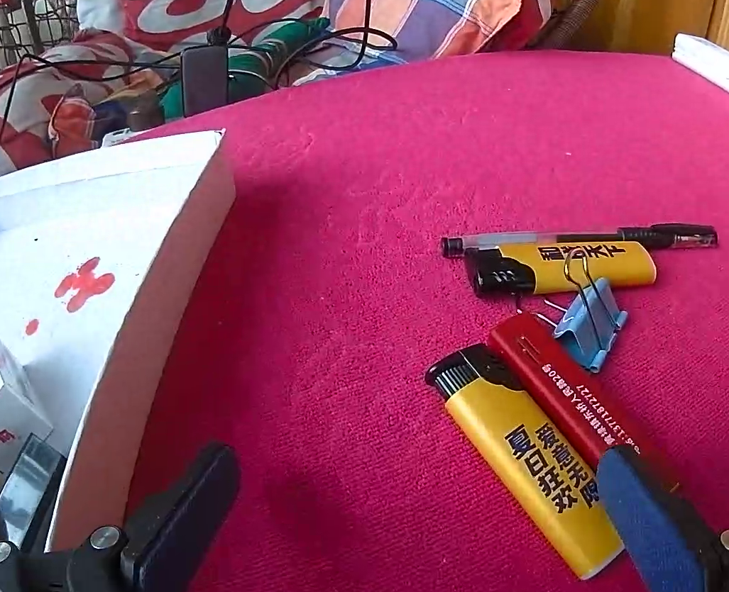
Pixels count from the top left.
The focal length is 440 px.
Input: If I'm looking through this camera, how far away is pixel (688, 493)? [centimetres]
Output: 9.9 centimetres
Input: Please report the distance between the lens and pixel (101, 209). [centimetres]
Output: 22.7 centimetres
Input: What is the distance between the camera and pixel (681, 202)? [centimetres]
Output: 19.4 centimetres
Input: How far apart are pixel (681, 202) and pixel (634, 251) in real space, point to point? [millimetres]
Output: 83 millimetres
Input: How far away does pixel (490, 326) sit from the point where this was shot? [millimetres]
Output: 152 millimetres
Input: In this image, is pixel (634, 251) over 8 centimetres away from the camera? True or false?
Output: True
